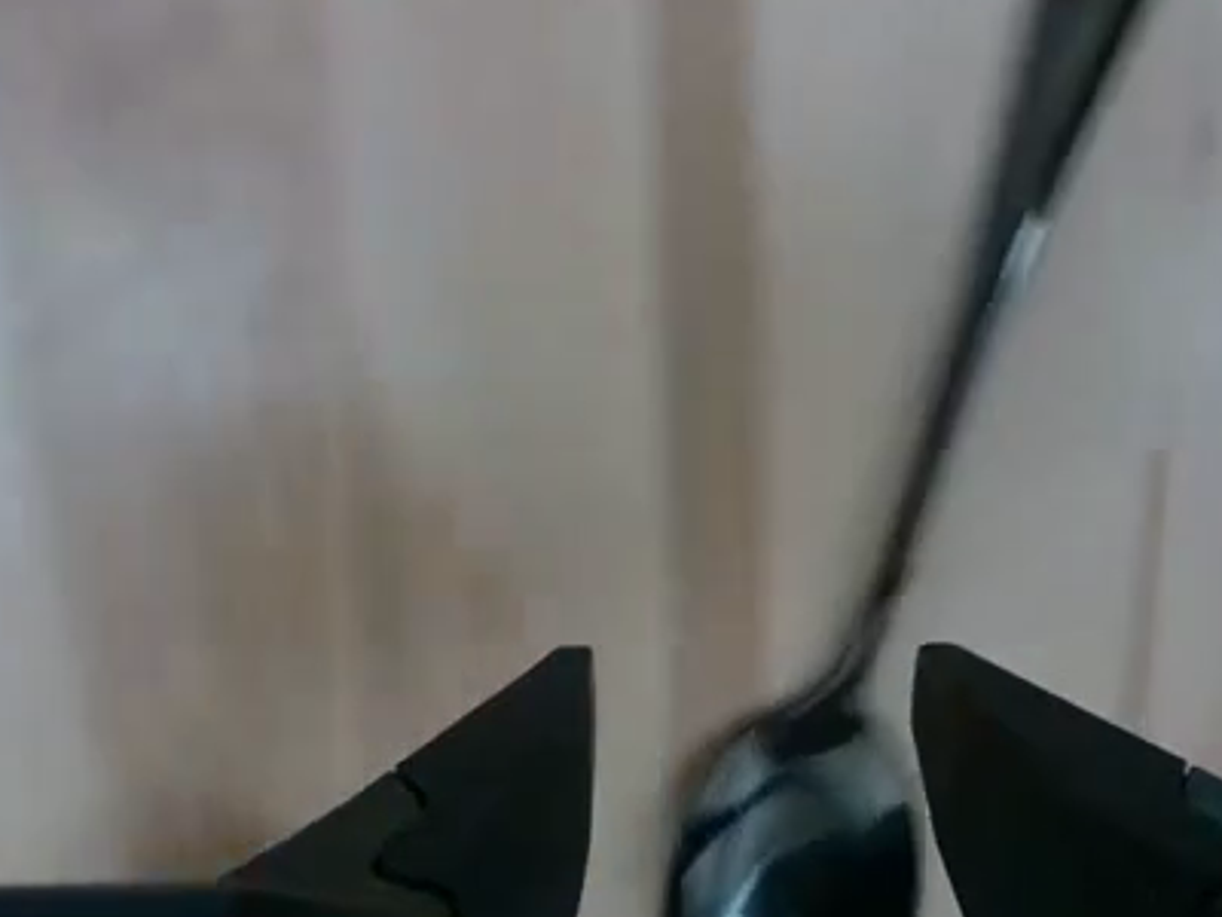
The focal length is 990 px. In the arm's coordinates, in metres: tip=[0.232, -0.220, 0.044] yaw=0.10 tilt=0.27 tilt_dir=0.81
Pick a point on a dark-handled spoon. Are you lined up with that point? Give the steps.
Dark-handled spoon: pixel (902, 573)
Where the gripper would land: (673, 595)
Error right in the image ≈ 0.037 m
Error up in the image ≈ 0.002 m
Image right, in the arm's axes = (cos(yaw), sin(yaw)) = (cos(0.10), sin(0.10)) = (0.995, 0.100)
Image up, in the arm's axes = (-sin(yaw), cos(yaw)) = (-0.100, 0.995)
Move = error right × image right + error up × image up = 0.037 × (0.995, 0.100) + 0.002 × (-0.100, 0.995) = (0.037, 0.006) m
Goal = tip + move = (0.232, -0.220) + (0.037, 0.006) = (0.269, -0.214) m
Distance to move = √(0.037² + 0.006²) = 0.037 m
Lined up (within 0.02 m)? 0.037 ≥ 0.02, so no
